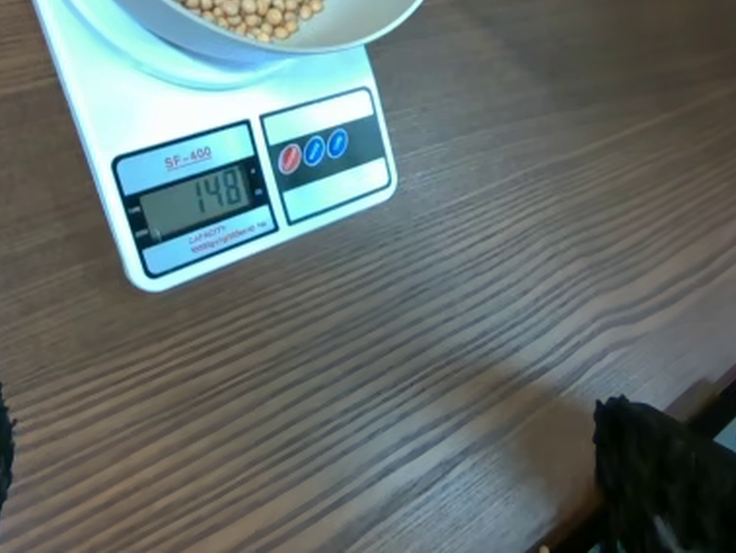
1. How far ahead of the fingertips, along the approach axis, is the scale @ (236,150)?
20.4 cm
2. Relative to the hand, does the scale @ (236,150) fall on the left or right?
left
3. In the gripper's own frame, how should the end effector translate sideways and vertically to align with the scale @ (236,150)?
3.8 cm left / 3.5 cm down
